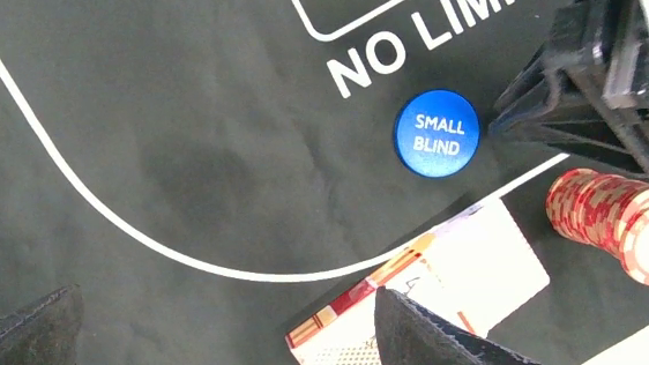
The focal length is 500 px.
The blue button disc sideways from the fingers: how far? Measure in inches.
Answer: 4.3 inches right
